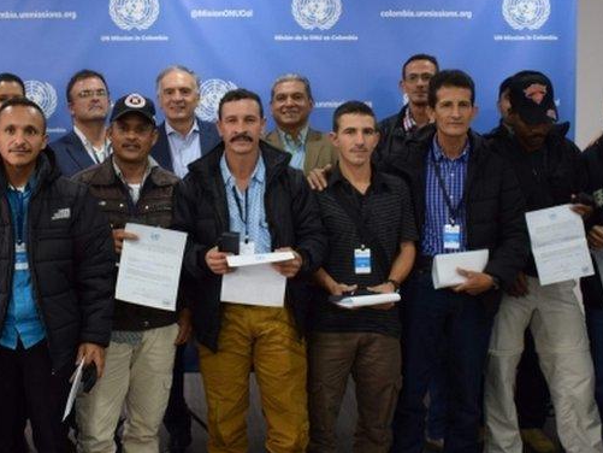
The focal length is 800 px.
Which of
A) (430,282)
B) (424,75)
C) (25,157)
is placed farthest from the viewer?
(424,75)

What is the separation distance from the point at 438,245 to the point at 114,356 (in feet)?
4.68

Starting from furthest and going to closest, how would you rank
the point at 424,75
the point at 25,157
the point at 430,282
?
1. the point at 424,75
2. the point at 430,282
3. the point at 25,157

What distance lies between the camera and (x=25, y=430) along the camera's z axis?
440cm

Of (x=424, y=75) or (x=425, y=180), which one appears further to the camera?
(x=424, y=75)

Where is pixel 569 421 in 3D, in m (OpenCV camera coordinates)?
(1.21, 0.89, 3.77)

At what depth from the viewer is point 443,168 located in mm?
3498

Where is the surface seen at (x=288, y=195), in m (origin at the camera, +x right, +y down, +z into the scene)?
(-0.05, -0.12, 3.17)

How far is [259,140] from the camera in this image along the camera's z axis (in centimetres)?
319

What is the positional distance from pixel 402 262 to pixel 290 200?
537 mm

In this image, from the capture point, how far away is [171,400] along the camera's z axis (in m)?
4.18

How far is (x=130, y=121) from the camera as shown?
309 cm

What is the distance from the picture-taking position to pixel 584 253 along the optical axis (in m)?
3.52

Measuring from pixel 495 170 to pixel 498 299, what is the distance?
1.81 feet

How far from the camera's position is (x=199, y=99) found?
4260mm

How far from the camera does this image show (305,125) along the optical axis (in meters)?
4.29

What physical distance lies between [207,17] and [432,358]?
2.49 m

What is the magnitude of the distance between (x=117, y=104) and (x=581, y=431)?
2.54 meters

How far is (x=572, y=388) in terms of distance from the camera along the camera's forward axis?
3745 millimetres

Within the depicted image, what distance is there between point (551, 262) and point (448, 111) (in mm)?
772

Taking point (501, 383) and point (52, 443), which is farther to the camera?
point (501, 383)

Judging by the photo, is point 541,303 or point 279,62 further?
point 279,62

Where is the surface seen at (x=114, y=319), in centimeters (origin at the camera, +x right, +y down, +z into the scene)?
(-74, 37, 311)
